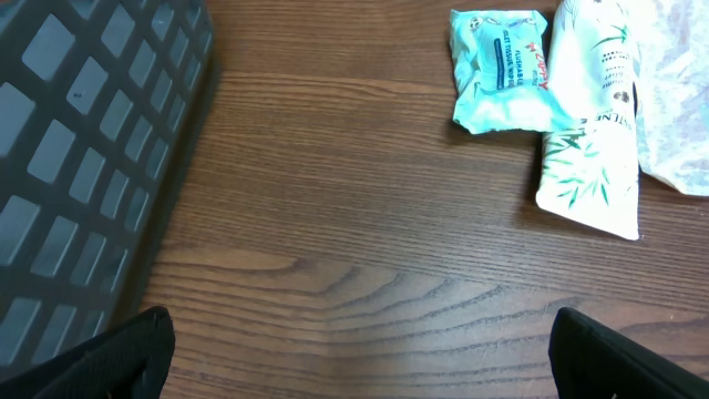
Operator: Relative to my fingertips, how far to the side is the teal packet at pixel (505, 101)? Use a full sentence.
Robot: Laterally, the teal packet at pixel (505, 101) lies away from the gripper tips by 10.4 cm right.
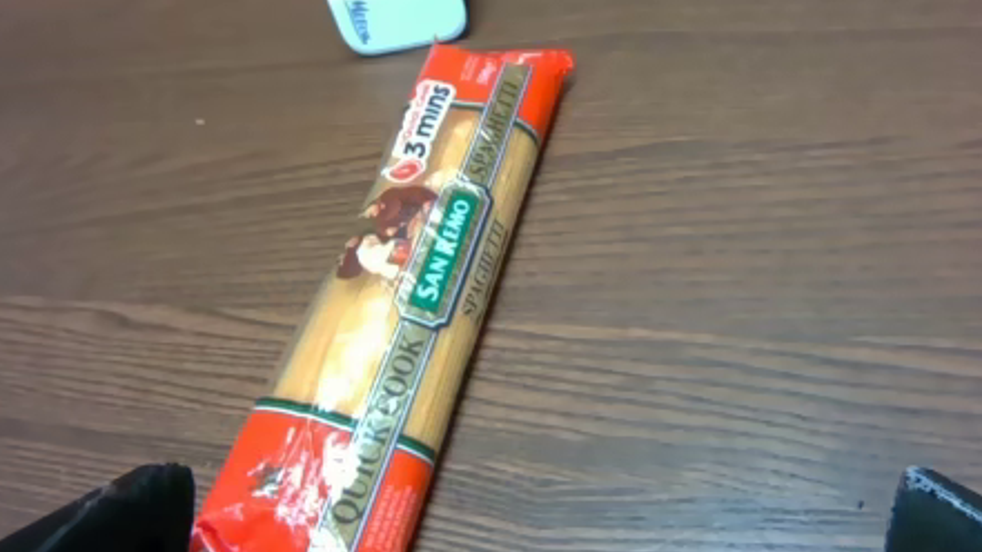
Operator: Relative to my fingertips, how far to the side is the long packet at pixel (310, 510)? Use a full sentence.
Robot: Laterally, the long packet at pixel (310, 510) lies away from the gripper tips by 8.3 cm left.
